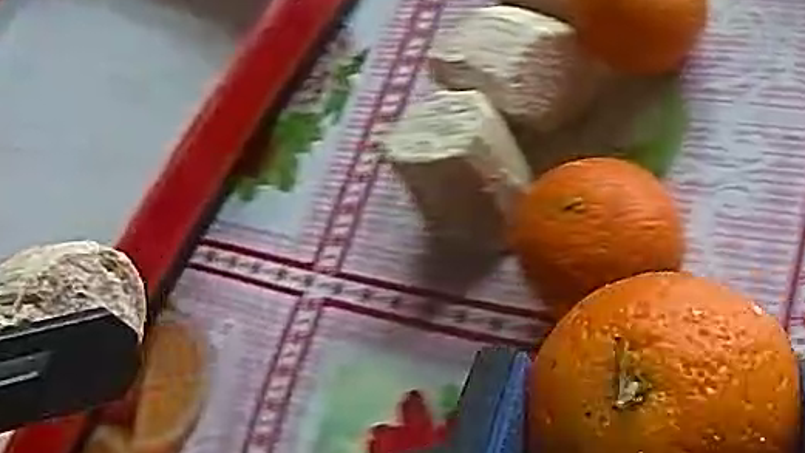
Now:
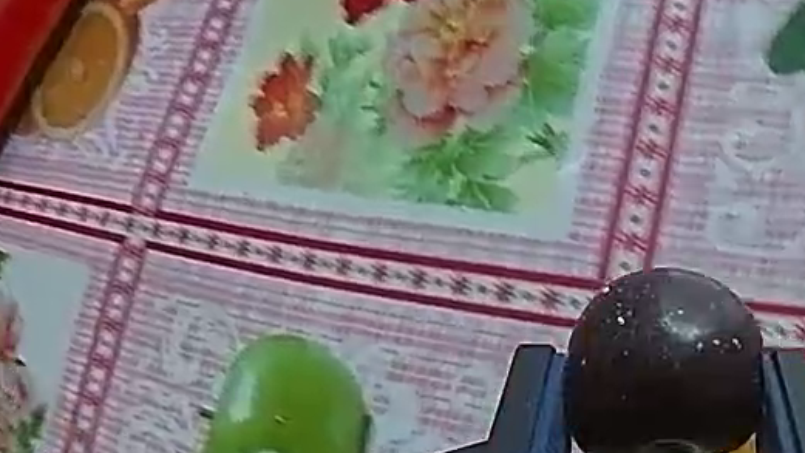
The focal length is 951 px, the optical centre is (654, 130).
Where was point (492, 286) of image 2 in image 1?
out of view
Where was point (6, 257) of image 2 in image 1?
out of view
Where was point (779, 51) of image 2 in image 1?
out of view
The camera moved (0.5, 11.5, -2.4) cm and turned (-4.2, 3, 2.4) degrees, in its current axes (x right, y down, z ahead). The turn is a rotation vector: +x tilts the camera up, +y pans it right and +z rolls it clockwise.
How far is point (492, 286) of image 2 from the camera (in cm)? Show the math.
In image 1: out of view, so can't triangulate
Estimated depth ~ 18.0 cm
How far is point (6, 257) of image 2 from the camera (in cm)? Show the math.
In image 1: out of view, so can't triangulate
Estimated depth ~ 21.7 cm
